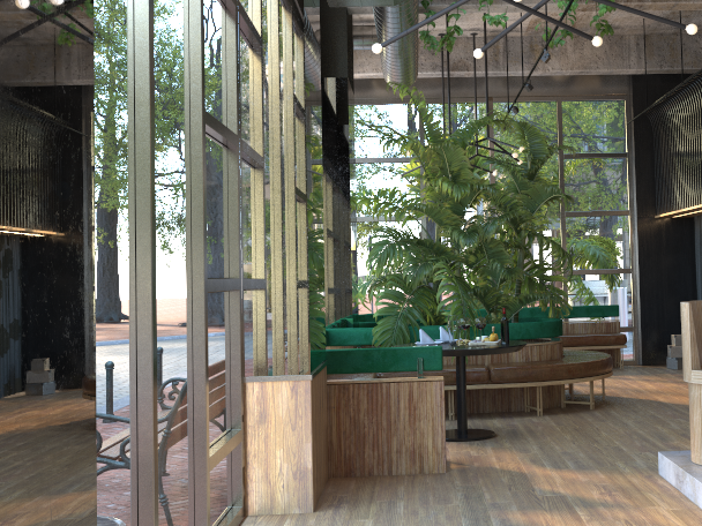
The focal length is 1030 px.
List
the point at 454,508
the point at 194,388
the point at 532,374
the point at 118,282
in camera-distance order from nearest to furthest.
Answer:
the point at 118,282 → the point at 194,388 → the point at 454,508 → the point at 532,374

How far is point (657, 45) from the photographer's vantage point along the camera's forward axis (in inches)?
517

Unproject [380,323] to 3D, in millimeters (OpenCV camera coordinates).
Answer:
(285, 570, 9752)

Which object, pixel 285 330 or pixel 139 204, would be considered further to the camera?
pixel 285 330

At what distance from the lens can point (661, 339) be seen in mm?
13718

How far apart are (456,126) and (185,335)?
986 cm

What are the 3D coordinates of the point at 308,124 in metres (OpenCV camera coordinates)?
(-0.25, -0.83, 6.15)

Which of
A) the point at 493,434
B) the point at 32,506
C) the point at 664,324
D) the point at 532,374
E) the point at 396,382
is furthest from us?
the point at 664,324

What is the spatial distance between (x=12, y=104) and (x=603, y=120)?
1315cm

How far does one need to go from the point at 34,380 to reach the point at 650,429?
7289mm

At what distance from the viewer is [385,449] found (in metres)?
6.94

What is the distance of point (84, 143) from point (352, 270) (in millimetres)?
8134

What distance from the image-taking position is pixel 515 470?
6882 mm

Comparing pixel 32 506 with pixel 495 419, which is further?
pixel 495 419

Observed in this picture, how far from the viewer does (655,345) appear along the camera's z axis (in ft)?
45.0

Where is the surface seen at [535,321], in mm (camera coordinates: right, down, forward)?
(1947, 621, 10745)

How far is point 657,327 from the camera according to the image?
13721 mm

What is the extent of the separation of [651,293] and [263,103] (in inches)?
358

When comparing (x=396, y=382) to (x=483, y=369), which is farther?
(x=483, y=369)

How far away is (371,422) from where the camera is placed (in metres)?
6.95

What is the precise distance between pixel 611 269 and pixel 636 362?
1.34 meters

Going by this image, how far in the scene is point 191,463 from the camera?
490cm

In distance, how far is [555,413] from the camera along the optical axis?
950 centimetres
